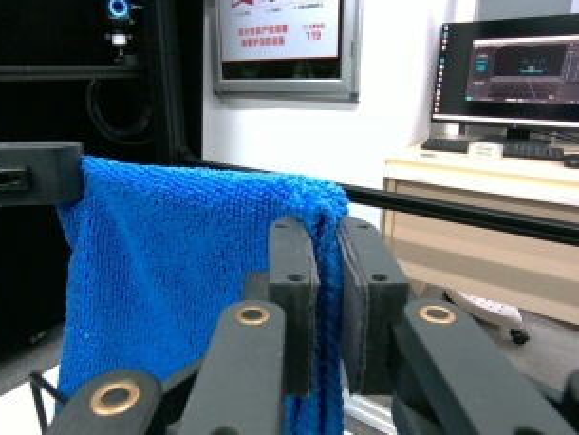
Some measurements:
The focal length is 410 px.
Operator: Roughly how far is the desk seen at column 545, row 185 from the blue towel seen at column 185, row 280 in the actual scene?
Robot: 1.186 meters
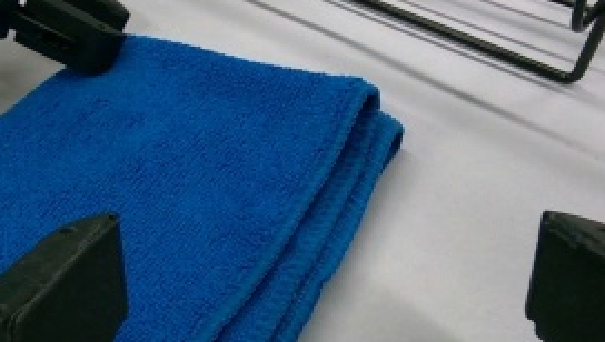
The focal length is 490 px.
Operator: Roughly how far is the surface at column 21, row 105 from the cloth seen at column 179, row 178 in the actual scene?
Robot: 0.089 meters
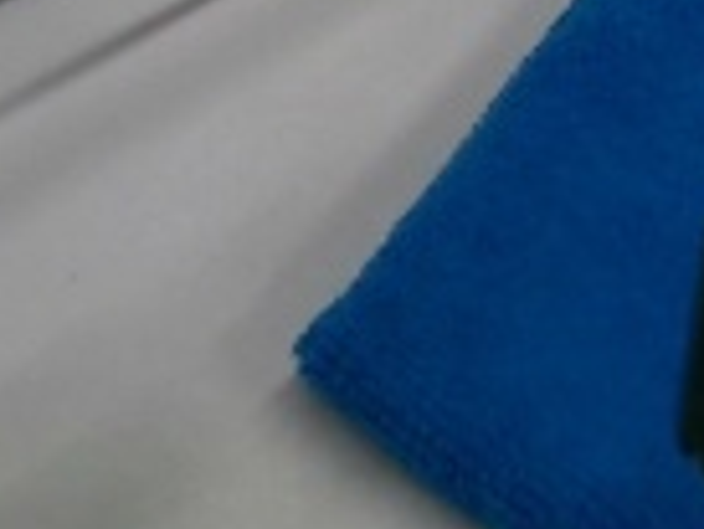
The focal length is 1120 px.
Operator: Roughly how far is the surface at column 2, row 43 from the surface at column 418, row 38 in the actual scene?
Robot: 0.076 meters
